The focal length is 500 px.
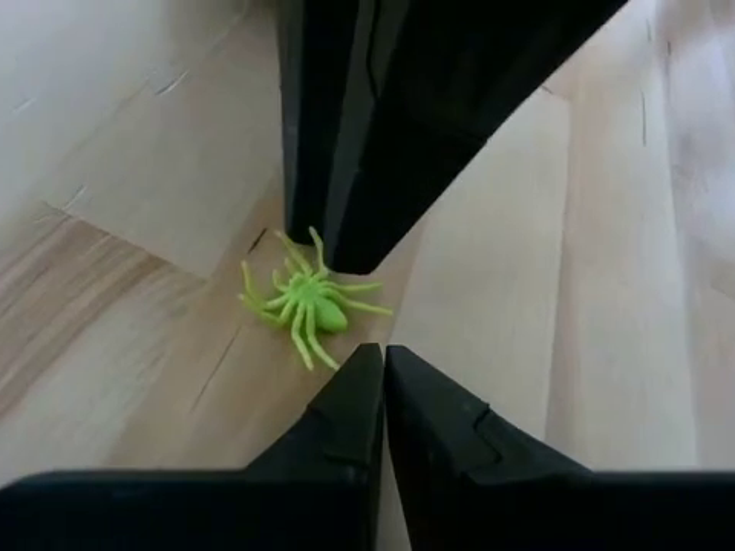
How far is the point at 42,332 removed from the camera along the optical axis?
0.291 ft

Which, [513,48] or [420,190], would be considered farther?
[420,190]

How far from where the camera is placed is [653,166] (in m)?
0.198

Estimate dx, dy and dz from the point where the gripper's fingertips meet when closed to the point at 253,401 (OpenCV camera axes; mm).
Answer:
(-26, 5, -12)

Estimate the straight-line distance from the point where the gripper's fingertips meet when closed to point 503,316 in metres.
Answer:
0.040

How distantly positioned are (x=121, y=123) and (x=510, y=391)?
0.115 meters

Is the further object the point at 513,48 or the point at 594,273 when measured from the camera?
the point at 594,273

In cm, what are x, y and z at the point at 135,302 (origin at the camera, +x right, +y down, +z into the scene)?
(-4.7, 0.5, 9.8)

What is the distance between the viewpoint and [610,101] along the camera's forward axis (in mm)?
211

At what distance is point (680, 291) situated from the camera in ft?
0.544

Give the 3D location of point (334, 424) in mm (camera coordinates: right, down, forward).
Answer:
(-5, 21, 68)

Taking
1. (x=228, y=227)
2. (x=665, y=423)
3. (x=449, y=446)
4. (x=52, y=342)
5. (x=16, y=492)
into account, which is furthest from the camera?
(x=665, y=423)

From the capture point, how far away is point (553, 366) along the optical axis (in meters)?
0.131

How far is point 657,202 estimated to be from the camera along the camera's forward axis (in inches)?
7.34

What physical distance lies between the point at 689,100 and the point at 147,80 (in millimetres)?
238

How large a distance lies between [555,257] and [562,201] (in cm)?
2.5

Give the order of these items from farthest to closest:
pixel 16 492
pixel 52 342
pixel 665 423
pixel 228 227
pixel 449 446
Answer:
pixel 665 423, pixel 228 227, pixel 52 342, pixel 449 446, pixel 16 492

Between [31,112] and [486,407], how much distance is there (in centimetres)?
11.7

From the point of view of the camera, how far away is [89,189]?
0.348ft

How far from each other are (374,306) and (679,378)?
0.308 feet

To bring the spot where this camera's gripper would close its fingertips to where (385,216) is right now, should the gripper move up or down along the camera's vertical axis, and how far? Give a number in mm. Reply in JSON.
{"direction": "up", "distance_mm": 32}

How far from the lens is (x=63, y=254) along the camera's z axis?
0.097m

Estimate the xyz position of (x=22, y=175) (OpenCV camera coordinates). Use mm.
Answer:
(-74, -22, 102)

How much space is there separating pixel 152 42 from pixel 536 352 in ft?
0.439

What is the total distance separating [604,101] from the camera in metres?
0.209

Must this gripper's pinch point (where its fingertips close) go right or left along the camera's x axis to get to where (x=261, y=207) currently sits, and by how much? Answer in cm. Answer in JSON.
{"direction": "left", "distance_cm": 3.0}

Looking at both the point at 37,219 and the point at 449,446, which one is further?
the point at 37,219
